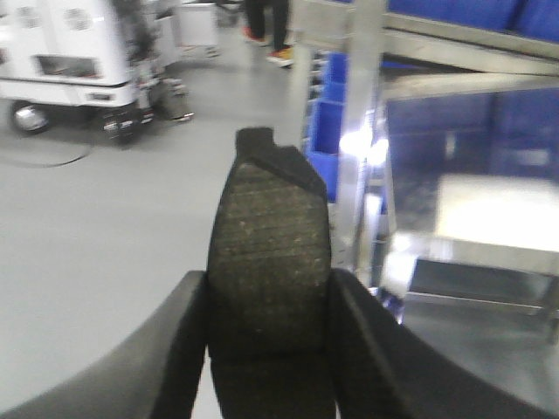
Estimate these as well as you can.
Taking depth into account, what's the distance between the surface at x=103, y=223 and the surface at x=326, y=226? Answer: Just about 180.6 cm.
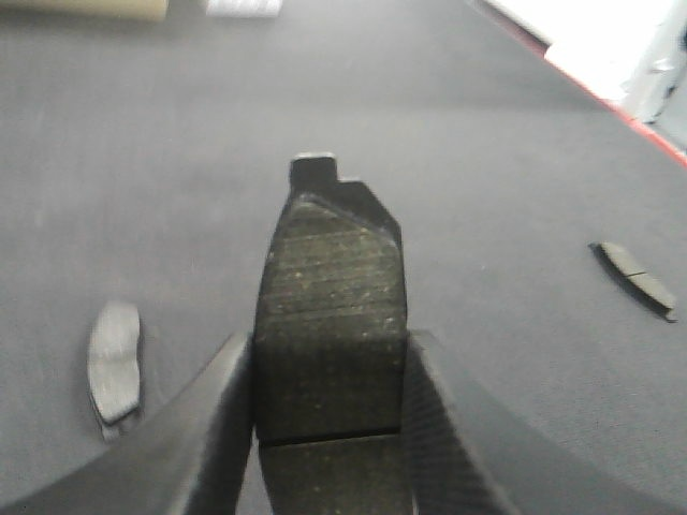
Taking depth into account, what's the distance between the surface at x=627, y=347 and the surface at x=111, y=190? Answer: Just about 52.7 cm.
